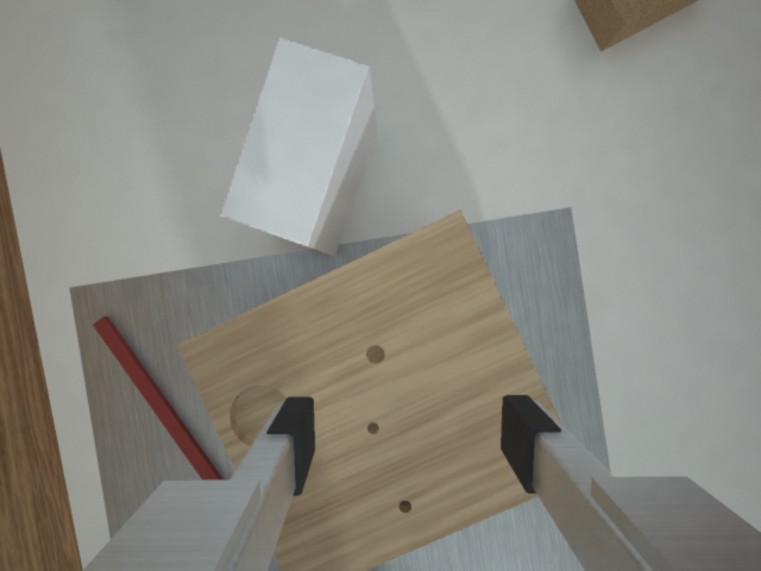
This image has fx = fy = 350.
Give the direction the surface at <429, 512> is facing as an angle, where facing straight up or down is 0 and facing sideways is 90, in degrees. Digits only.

0

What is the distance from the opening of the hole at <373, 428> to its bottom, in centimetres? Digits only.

0.4

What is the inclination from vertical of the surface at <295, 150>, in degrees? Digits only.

90

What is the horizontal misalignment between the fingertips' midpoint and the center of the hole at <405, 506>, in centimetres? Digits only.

6.4

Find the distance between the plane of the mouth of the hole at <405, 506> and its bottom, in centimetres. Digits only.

0.6

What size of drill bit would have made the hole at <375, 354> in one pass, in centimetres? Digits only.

1.0

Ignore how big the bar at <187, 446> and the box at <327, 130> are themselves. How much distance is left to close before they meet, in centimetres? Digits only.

13.7

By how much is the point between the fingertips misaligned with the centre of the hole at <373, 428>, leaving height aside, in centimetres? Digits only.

2.9

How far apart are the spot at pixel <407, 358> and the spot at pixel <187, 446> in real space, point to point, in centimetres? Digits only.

19.1

